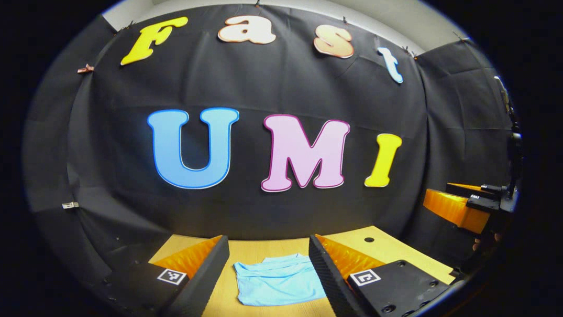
Please tell me whether the black cloth wall at pixel <271, 85> or the light blue shirt at pixel <276, 282> is farther from the camera.
1: the light blue shirt
2: the black cloth wall
Answer: 2
Tell me the distance between the light blue shirt at pixel <276, 282> and point <353, 136>.
1: 148.0 cm
2: 323.6 cm
3: 67.7 cm
Answer: 3
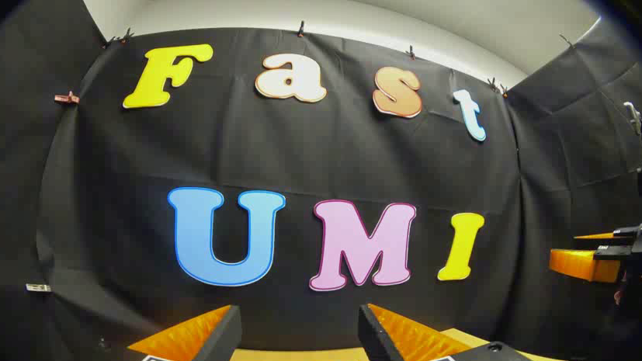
Please tell me whether point <306, 71> or point <236, 187> is farther from the camera.
1: point <306, 71>
2: point <236, 187>
Answer: 1
Tell me the distance between point <236, 187> and point <216, 143>.
1: 23.9 cm
2: 11.1 cm
3: 16.3 cm
Answer: 3
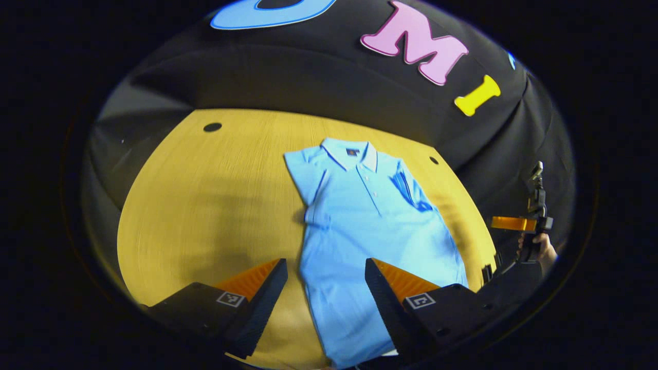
Please tell me whether the light blue shirt at pixel <370, 226> or the wooden table at pixel <205, 205> is farther from the camera.
1: the wooden table
2: the light blue shirt
Answer: 2
Tell me the distance between the light blue shirt at pixel <370, 226> and the wooden table at pixel <205, 205>.
1: 58.0 cm
2: 29.1 cm
Answer: 2
